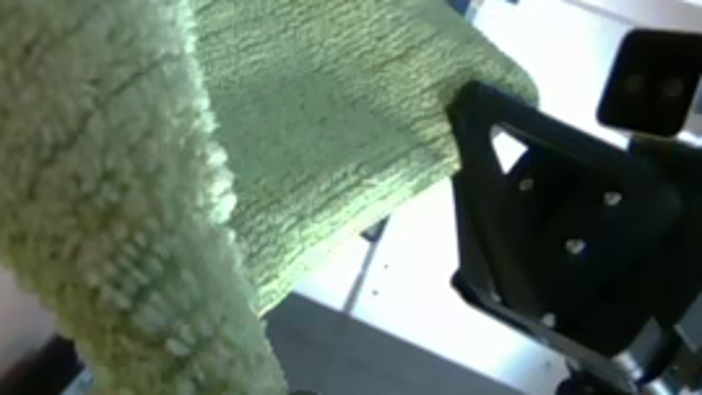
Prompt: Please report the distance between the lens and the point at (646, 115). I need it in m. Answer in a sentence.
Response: It's roughly 0.33 meters from the lens.

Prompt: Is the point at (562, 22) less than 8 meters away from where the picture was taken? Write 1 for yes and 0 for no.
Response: 1

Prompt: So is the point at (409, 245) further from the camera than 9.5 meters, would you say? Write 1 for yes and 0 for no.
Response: 0

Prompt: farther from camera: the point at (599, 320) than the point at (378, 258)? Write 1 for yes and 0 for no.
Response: 0

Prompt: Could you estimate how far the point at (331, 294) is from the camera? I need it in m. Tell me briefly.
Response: Estimated at 3.89 meters.

